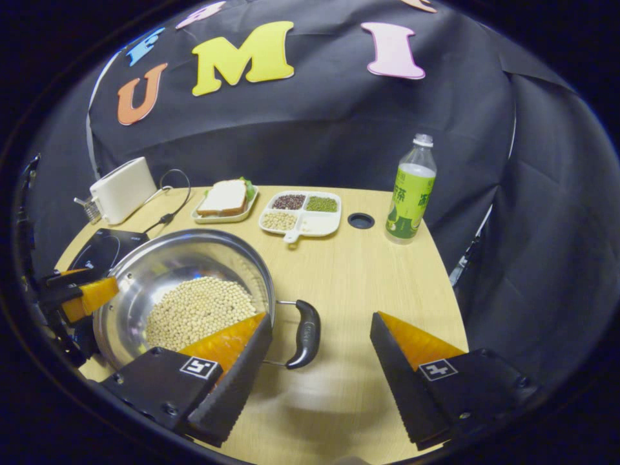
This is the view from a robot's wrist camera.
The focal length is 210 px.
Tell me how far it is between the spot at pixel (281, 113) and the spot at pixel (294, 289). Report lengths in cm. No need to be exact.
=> 56 centimetres
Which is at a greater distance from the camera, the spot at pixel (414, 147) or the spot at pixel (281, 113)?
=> the spot at pixel (281, 113)
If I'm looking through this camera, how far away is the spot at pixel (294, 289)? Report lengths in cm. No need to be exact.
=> 30 centimetres
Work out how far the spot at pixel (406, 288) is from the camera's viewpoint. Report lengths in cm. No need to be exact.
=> 28 centimetres
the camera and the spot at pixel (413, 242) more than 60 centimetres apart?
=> no
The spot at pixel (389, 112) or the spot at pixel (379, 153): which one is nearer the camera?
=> the spot at pixel (389, 112)
